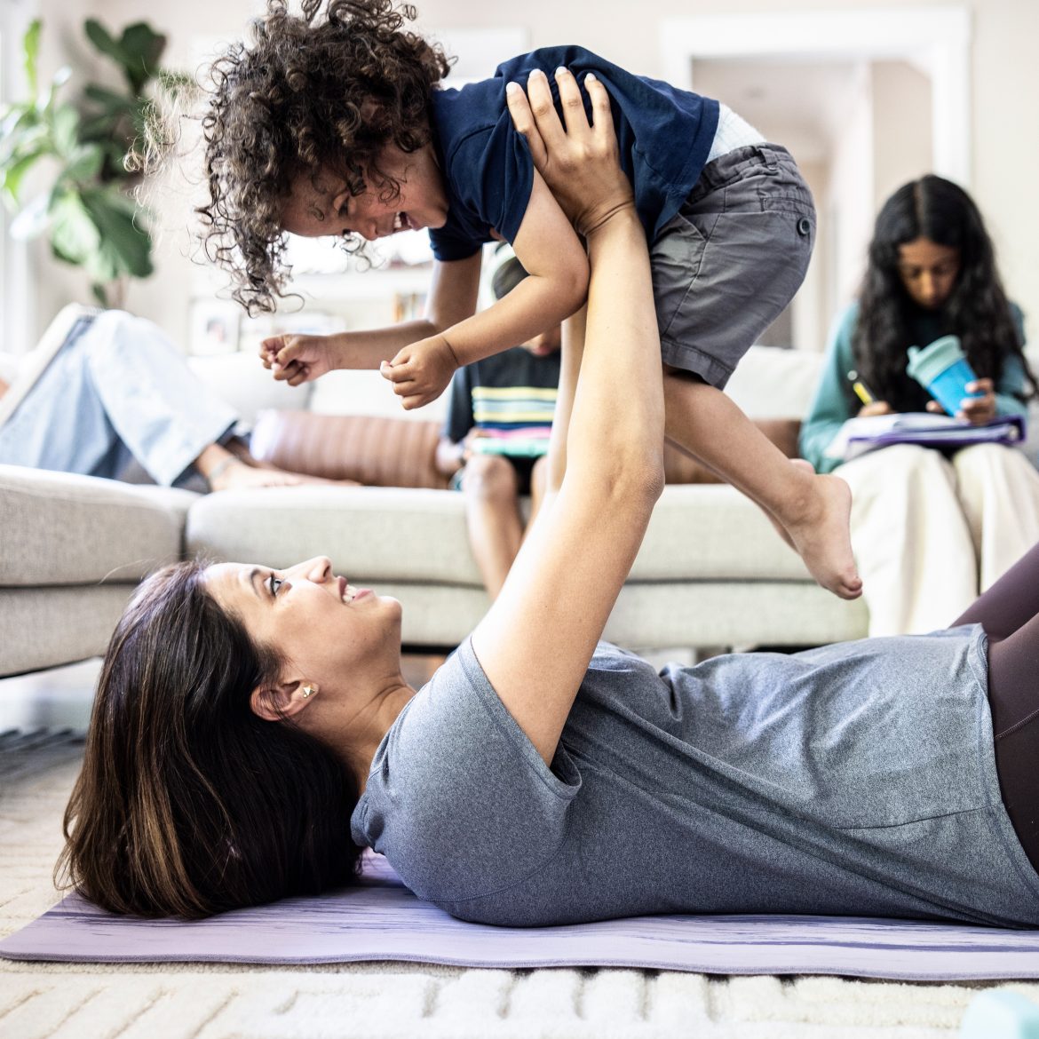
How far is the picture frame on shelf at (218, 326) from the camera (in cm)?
497.3
